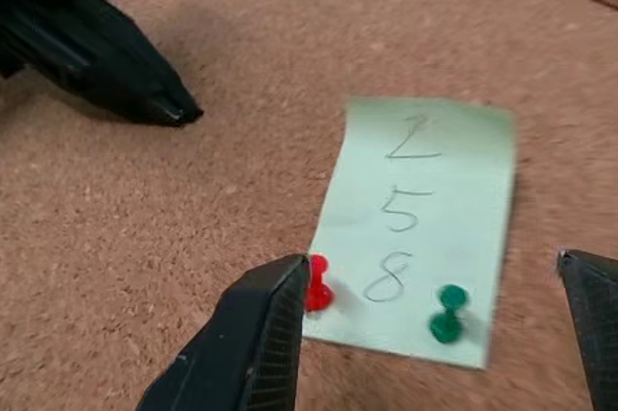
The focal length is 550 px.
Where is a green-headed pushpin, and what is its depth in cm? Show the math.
Location: (448, 312)
Edge pixels: (442, 341), (457, 287)
Apparent span = sqrt((457 - 442)**2 + (341 - 287)**2) = 56 px
True span ~ 1.3 cm
Distance from the camera = focal length * true span / apparent span = 550 * 1.3 / 56 = 12.8 cm
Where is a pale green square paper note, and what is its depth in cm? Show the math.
Location: (421, 219)
Edge pixels: (320, 213), (505, 241)
Apparent span = sqrt((505 - 320)**2 + (241 - 213)**2) = 187 px
True span ~ 5.2 cm
Distance from the camera = focal length * true span / apparent span = 550 * 5.2 / 187 = 15.3 cm
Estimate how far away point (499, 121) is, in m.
0.17
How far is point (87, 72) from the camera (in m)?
0.18
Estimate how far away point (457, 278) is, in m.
0.14
